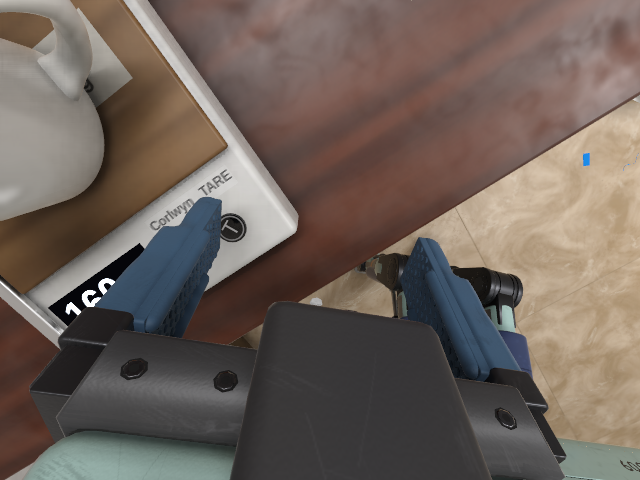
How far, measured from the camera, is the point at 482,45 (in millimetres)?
199

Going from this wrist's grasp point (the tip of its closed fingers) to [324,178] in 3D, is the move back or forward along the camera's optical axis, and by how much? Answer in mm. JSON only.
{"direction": "forward", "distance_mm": 64}

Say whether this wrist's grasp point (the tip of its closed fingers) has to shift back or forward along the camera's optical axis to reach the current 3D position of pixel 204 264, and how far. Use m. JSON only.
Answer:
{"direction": "back", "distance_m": 0.025}

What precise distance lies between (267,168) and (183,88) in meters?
0.073

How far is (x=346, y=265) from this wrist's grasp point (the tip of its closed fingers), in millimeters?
91

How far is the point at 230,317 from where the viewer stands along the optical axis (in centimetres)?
25.6

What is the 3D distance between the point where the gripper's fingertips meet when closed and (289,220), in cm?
3.9

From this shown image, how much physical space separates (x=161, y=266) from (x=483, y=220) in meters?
1.156

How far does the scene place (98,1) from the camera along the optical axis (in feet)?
0.482

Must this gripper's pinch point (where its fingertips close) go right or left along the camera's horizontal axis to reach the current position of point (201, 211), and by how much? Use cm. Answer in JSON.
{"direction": "left", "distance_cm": 4.8}

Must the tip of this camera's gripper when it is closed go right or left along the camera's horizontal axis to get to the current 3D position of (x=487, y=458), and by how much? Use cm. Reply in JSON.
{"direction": "right", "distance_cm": 3.4}

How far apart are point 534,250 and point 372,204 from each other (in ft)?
3.776

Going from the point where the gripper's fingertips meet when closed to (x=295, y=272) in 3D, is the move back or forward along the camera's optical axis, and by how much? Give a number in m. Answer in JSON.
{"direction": "forward", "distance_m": 0.087}

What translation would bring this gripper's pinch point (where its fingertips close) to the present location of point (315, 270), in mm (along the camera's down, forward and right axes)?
(22, 87, -2)

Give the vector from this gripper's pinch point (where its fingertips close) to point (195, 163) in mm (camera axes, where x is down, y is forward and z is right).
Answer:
(-42, 13, -66)

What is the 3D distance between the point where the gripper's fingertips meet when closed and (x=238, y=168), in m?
0.064

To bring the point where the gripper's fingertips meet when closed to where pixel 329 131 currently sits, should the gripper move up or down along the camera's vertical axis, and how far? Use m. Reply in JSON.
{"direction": "up", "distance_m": 0.074}

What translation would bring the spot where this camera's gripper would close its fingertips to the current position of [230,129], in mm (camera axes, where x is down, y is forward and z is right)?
(-63, 21, -49)

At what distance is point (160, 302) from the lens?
0.296 feet

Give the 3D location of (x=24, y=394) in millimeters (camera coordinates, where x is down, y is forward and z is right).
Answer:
(133, 273, -254)
